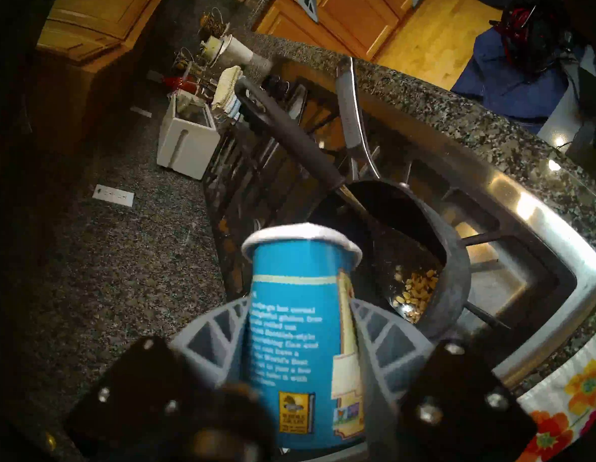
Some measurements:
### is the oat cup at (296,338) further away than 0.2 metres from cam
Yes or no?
No.

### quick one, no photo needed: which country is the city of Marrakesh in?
Morocco

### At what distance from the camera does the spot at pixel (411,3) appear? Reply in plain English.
1.327 metres or so.

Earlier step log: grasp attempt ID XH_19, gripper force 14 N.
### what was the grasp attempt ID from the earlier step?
The grasp attempt ID was XH_19.

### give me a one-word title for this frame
Kitchen

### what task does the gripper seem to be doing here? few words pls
Holding a cup near a pot

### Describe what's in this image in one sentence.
A gripper holds a blue paper cup with printed text beside a stovetop, where a dark pot with small tan pieces and a utensil in it sits on a granite counter.

